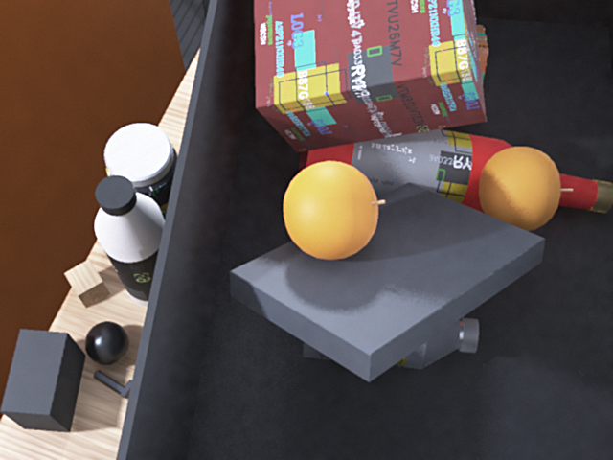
Q: I'd like the distance from the camera to the spot at pixel (445, 189). Answer in meters.
A: 0.774
Q: I'd like the distance from the camera to the block at pixel (44, 380). Answer in meters.
A: 0.705
Q: I'd like the distance from the camera to the hex key at pixel (113, 383). Answer in meters.
A: 0.762
Q: I'd like the distance from the camera to the ball at pixel (106, 343). Answer in meters.
A: 0.747
Q: I'd like the distance from the camera to the bottle at pixel (129, 234). Answer in meters.
A: 0.679
Q: I'd like the distance from the camera to the spot at pixel (380, 47). Answer in meters.
A: 0.644
Q: What's the camera's distance to the spot at pixel (96, 109)? Answer in meters.
A: 1.453
